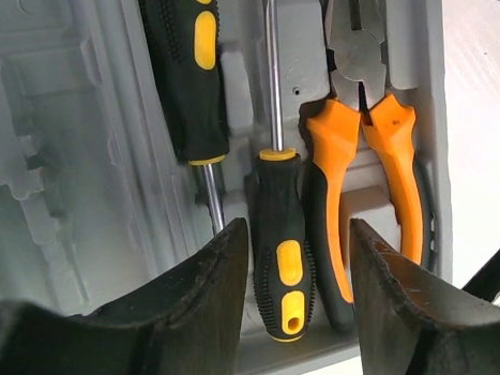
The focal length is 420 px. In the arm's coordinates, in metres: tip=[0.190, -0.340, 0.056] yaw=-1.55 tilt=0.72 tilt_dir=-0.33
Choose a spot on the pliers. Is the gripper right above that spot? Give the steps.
Pliers: pixel (359, 102)
Spot straight below the gripper: (284, 214)
Error right in the picture ≈ 0.034 m
Error up in the picture ≈ 0.043 m
Picture right, in the arm's axes = (cos(yaw), sin(yaw)) = (cos(-1.55), sin(-1.55)) = (0.021, -1.000)
Picture up, in the arm's axes = (-sin(yaw), cos(yaw)) = (1.000, 0.021)
Move = error right × picture right + error up × picture up = 0.034 × (0.021, -1.000) + 0.043 × (1.000, 0.021) = (0.044, -0.033) m
New position = tip + move = (0.190, -0.340) + (0.044, -0.033) = (0.234, -0.373) m
Length of the move = √(0.044² + (-0.033)²) = 0.055 m
Lined up (within 0.02 m)? 0.055 ≥ 0.02, so no
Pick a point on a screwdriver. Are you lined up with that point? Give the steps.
Screwdriver: pixel (283, 263)
Spot straight below the gripper: (284, 214)
Error right in the picture ≈ -0.002 m
Error up in the picture ≈ -0.019 m
Picture right, in the arm's axes = (cos(yaw), sin(yaw)) = (cos(-1.55), sin(-1.55)) = (0.021, -1.000)
Picture up, in the arm's axes = (-sin(yaw), cos(yaw)) = (1.000, 0.021)
Move = error right × picture right + error up × picture up = -0.002 × (0.021, -1.000) + (-0.019) × (1.000, 0.021) = (-0.019, 0.002) m
New position = tip + move = (0.190, -0.340) + (-0.019, 0.002) = (0.171, -0.338) m
Length of the move = √((-0.019)² + 0.002²) = 0.019 m
Lined up (within 0.02 m)? 0.019 < 0.02, so yes
